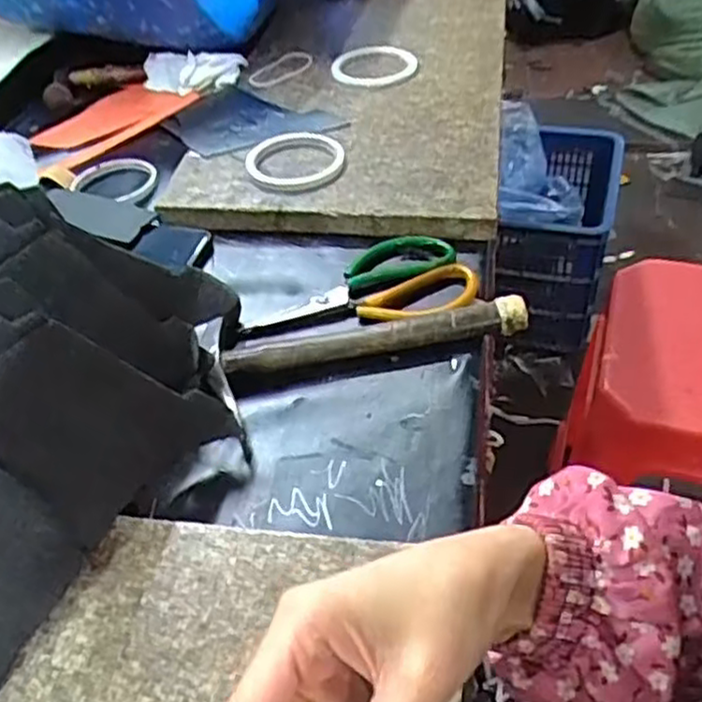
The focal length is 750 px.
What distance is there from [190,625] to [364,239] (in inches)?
14.54

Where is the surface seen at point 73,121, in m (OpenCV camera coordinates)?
(-0.317, -0.262, 0.857)

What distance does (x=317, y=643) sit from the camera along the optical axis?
0.784 ft

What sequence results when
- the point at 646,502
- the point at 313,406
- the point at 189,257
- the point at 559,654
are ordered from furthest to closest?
the point at 189,257 → the point at 313,406 → the point at 646,502 → the point at 559,654

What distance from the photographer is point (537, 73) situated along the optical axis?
6.584 feet

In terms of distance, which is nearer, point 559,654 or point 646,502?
point 559,654

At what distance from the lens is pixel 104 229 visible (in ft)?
2.233

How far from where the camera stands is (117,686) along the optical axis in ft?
1.192

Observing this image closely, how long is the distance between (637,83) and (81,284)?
185.2 cm

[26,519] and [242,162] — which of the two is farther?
[242,162]

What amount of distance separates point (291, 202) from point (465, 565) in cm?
45.0

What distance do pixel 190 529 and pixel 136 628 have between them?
0.201ft

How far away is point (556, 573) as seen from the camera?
11.13 inches

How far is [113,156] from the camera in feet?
2.551

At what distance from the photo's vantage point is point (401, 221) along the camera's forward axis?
2.092 feet

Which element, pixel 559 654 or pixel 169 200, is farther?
pixel 169 200

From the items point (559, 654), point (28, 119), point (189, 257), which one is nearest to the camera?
point (559, 654)

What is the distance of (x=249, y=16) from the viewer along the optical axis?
87.8 centimetres

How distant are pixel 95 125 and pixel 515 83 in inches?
57.21

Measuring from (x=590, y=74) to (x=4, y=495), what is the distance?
2.046 meters

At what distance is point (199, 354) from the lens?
0.508 m

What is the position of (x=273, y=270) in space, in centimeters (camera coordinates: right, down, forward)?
(-6.5, -6.7, 62.8)

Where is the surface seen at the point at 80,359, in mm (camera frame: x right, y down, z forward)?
(-148, 5, 409)
